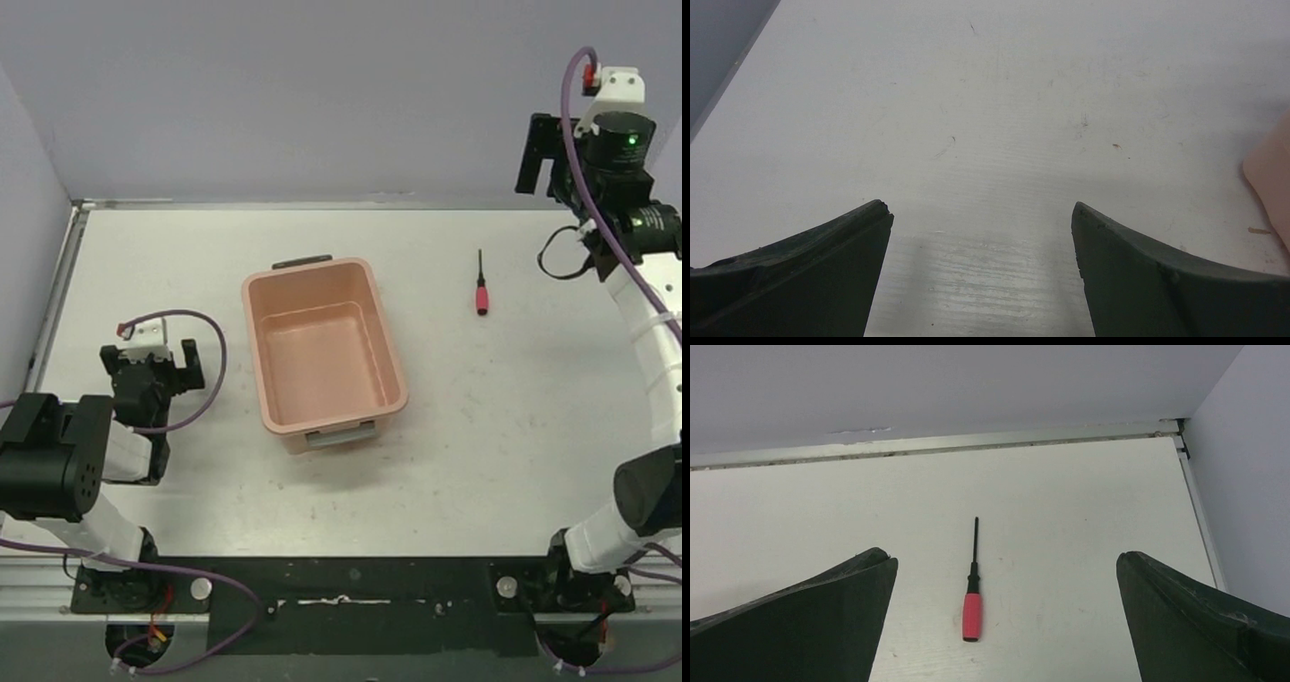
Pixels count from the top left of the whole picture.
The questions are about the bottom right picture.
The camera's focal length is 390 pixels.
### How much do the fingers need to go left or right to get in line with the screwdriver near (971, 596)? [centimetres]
left by 4.6

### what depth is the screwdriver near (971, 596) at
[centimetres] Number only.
47.2

